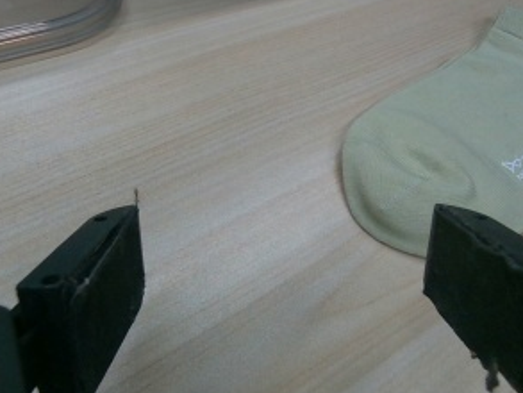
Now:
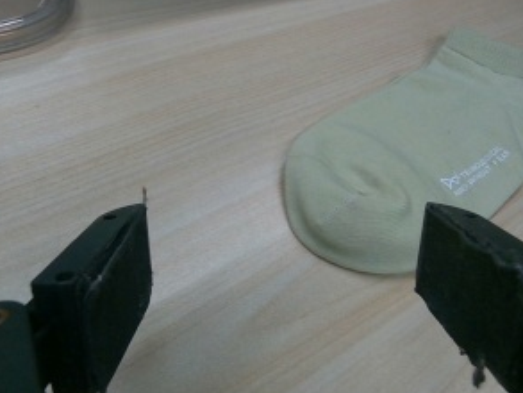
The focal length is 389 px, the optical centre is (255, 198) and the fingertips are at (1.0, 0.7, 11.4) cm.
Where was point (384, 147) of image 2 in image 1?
[441, 131]
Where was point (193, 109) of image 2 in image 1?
[244, 98]
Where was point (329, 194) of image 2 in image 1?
[391, 179]
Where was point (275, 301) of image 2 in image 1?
[341, 287]
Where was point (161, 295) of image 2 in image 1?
[228, 283]
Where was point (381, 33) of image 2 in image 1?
[426, 16]
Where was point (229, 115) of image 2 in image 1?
[280, 103]
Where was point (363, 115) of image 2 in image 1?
[416, 99]
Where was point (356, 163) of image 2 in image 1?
[414, 147]
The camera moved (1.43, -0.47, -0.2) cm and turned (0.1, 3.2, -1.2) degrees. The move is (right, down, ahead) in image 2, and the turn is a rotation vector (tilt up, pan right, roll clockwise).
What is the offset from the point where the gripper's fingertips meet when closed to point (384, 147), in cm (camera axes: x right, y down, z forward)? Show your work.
Match in image 1: (441, 131)
Lens distortion: small
Corrected for the turn = (441, 131) rotated by (-0.1, -3.2, 1.2) degrees = (416, 137)
Shift in x = 416 - 384 = 32 px
Pixels from centre = 416 - 255 = 161 px
Depth = (focal length * move right - pixels from centre * move ahead) / shift = (389 * 1.43 - 161 * (-0.2)) / 32 = (556.27 - (-32.2)) / 32 = 588.47 / 32 = 18.4 cm
Right of the camera = (x - centre x) * depth / focal length = (384 - 255) * 18.4 / 389 = 6.1 cm
Down from the camera = (y - centre y) * depth / focal length = (147 - 198) * 18.4 / 389 = -2.4 cm
Offset = (right, down, depth) - fingertips = (6.1, -2.4, 18.4) - (1.0, 0.7, 11.4) = (5.1, -3.1, 7.0) cm
Between the fingers? no
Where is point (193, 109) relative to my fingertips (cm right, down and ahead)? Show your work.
Match in image 1: (244, 98)
Lens distortion: small
Corrected for the turn = (244, 98) rotated by (-0.1, -3.2, 1.2) degrees = (224, 98)
Shift in x = 224 - 193 = 31 px
Pixels from centre = 224 - 255 = -31 px
Depth = (focal length * move right - pixels from centre * move ahead) / shift = (389 * 1.43 - (-31) * (-0.2)) / 31 = (556.27 - 6.2) / 31 = 550.07 / 31 = 17.7 cm
Right of the camera = (x - centre x) * depth / focal length = (193 - 255) * 17.7 / 389 = -2.8 cm
Down from the camera = (y - centre y) * depth / focal length = (109 - 198) * 17.7 / 389 = -4.0 cm
Offset = (right, down, depth) - fingertips = (-2.8, -4.0, 17.7) - (1.0, 0.7, 11.4) = (-3.8, -4.7, 6.3) cm
Between the fingers? no
